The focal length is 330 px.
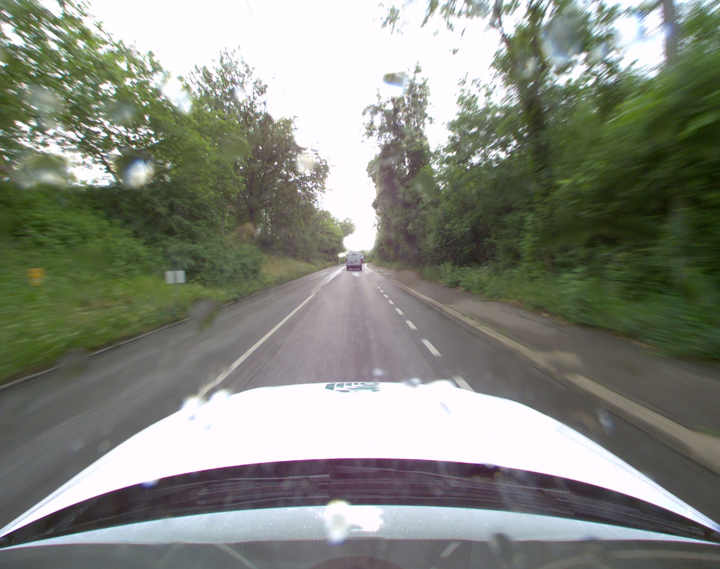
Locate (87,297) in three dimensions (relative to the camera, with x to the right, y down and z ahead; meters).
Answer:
(-7.33, 0.33, 8.70)

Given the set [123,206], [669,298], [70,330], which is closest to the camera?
[669,298]

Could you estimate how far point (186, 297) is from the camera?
1096 centimetres

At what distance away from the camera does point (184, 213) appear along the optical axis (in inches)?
646

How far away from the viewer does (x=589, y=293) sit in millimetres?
6789

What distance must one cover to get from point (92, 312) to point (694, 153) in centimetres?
1103

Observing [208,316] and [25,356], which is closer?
[25,356]

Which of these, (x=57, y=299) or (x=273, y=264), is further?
(x=273, y=264)

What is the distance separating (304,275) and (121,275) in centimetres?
2371

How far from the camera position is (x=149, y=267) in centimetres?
1266

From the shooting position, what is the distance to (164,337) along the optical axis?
7.68 m

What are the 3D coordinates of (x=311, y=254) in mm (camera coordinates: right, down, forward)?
(-7715, -4765, 51943)

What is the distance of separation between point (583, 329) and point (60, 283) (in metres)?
11.9

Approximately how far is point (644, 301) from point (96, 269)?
14330 mm

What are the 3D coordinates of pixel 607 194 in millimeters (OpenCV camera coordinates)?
(5065, -1842, 6867)

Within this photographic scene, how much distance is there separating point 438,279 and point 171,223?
44.7 ft

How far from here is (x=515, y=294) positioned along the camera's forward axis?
9.44 m

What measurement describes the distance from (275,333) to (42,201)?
33.2 ft

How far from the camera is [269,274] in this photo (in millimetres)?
22249

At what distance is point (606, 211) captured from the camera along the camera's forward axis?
6.67m

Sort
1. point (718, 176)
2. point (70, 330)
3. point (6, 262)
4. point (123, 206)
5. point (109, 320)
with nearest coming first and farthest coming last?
point (718, 176)
point (70, 330)
point (109, 320)
point (6, 262)
point (123, 206)

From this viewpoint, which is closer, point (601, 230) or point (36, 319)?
point (36, 319)

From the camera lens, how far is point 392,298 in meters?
13.0
